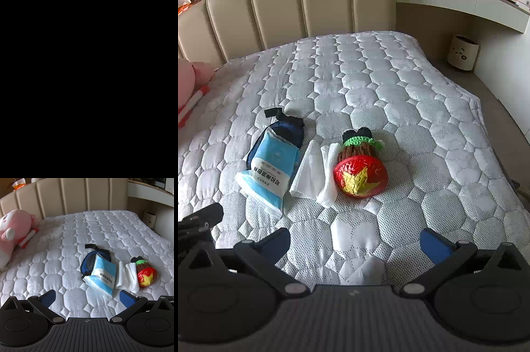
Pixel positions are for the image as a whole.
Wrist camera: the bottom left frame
(1) Checking: how far is the blue pouch near (88, 263) from my camera right now in millimeters? Use a full sentence.
Solution: The z-distance from the camera to the blue pouch near (88, 263) is 353 millimeters.
(2) How far off is the tissue pack near (102, 275) from the blue pouch near (88, 263) in millimeters? Use a full sentence.
Solution: The actual distance between the blue pouch near (88, 263) and the tissue pack near (102, 275) is close to 94 millimeters.
(3) what depth is the tissue pack near (102, 275) at
[millimeters] Use a full sentence.
Solution: From where the picture was taken, the tissue pack near (102, 275) is about 273 millimeters away.
(4) Compare the depth of the surface at (11, 240) and the surface at (17, 236); which is closer to the camera? Use a full sentence.
Solution: Between the surface at (11, 240) and the surface at (17, 236), the one closer to the camera is the surface at (11, 240).
(5) how far away is the surface at (84, 288) from the camera in this shot
[millimeters] Use a full sentence.
Solution: The depth of the surface at (84, 288) is 314 millimeters.
